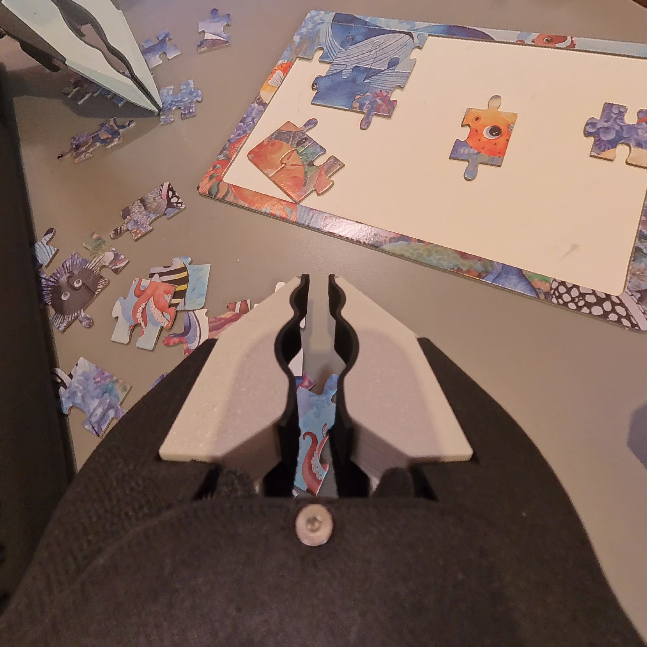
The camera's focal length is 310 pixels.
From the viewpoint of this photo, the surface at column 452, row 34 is 249 millimetres away.
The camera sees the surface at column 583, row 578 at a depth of 50 millimetres.
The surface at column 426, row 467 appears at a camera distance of 64 millimetres.
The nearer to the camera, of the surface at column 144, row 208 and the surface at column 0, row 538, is the surface at column 0, row 538.
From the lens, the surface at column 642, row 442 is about 157 millimetres away.
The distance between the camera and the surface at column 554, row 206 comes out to 196 millimetres.
